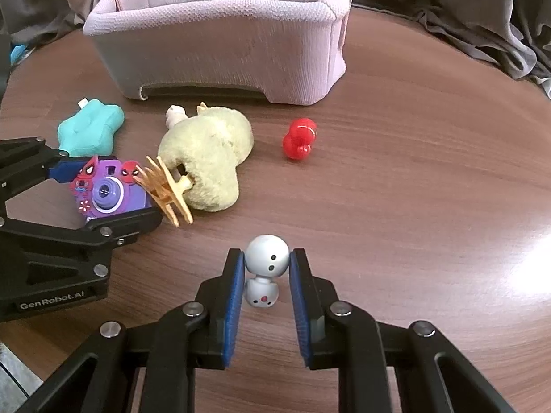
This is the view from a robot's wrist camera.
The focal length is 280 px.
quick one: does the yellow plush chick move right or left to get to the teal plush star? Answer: left
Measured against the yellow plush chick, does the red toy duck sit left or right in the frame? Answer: right
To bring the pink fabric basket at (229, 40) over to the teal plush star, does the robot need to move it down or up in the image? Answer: down
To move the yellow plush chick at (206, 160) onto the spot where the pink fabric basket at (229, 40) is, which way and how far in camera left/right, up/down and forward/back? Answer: right 0.007 m; up 0.090 m; forward 0.023 m
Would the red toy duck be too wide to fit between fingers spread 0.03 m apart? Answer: no
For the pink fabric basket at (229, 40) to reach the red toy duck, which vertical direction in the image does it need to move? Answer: down
